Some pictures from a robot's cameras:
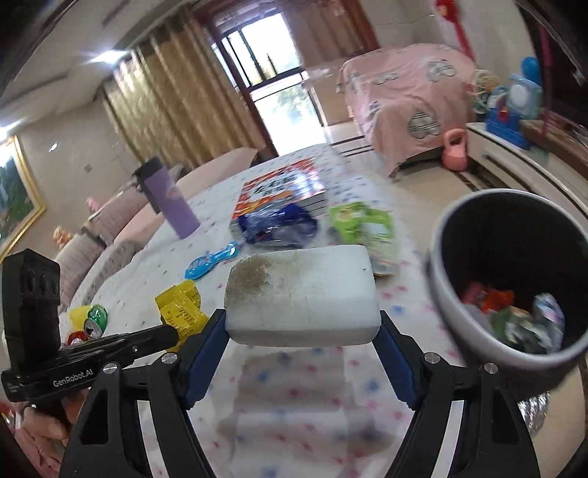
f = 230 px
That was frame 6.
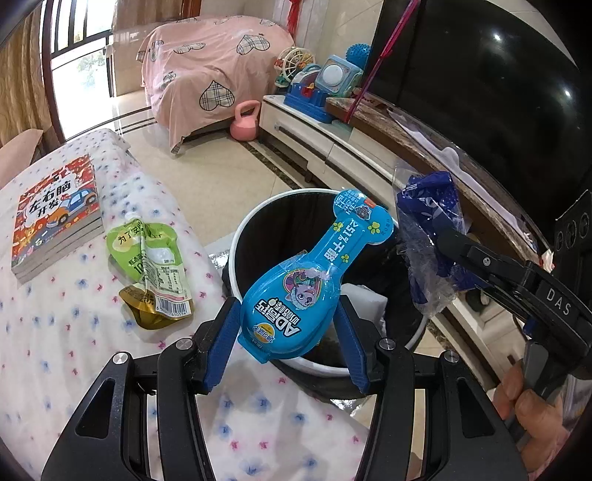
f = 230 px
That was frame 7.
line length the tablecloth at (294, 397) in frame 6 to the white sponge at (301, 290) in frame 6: 11 centimetres
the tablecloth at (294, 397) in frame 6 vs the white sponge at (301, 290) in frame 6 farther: the tablecloth
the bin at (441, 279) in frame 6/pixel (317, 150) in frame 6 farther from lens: pixel (317, 150) in frame 6
